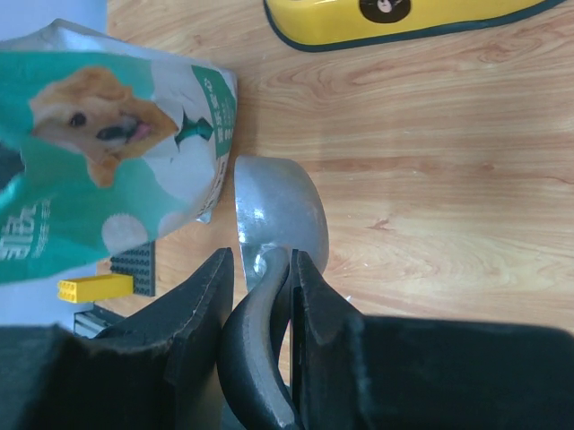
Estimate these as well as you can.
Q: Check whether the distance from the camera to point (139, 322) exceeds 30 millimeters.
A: Yes
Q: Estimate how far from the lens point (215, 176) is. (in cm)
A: Approximately 45.1 centimeters
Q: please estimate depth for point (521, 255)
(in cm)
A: Approximately 32.5 centimeters
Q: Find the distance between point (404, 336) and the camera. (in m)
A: Approximately 0.034 meters
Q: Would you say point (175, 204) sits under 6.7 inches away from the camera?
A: No
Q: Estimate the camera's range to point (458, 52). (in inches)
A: Approximately 14.0 inches
